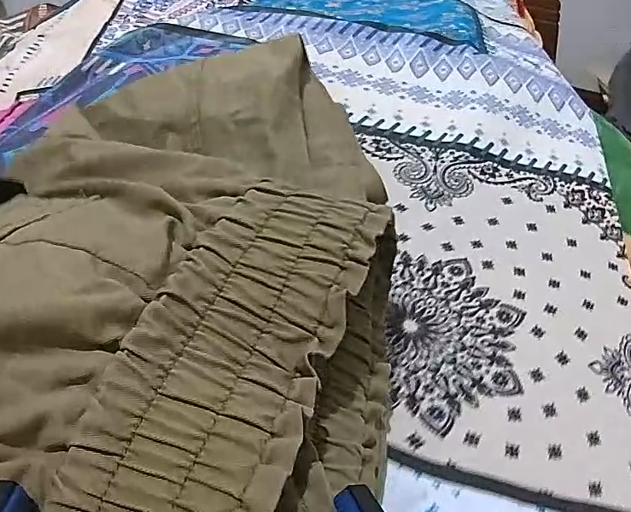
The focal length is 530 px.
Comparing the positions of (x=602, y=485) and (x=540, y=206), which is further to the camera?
(x=540, y=206)

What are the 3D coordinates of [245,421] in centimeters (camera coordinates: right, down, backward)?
(-1.6, 3.8, -11.7)

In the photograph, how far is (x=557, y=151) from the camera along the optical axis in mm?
321

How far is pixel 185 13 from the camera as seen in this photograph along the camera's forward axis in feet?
1.886

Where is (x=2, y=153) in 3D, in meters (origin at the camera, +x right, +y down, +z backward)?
(-0.210, -0.081, -0.317)

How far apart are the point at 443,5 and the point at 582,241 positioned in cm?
28.2

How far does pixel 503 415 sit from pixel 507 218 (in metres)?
0.125

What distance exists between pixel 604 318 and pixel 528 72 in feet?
0.731

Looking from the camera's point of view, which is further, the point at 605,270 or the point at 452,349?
the point at 605,270

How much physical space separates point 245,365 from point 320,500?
39mm

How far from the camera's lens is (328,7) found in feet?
1.469

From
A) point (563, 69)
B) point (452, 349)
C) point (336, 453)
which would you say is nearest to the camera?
point (336, 453)

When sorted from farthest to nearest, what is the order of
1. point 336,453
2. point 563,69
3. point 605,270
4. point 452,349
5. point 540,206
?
1. point 563,69
2. point 540,206
3. point 605,270
4. point 452,349
5. point 336,453

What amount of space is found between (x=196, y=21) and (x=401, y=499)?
35.9 centimetres

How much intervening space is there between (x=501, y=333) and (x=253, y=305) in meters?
0.132

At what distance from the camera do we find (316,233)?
0.164 meters

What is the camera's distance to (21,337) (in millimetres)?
124

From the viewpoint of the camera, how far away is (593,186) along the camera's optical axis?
0.982 ft

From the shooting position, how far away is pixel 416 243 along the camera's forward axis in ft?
0.876

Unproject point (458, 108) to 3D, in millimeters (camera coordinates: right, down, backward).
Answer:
(99, -100, -339)

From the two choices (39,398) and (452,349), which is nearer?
(39,398)

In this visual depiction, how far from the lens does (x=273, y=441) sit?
115mm

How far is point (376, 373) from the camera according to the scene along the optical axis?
0.166 metres
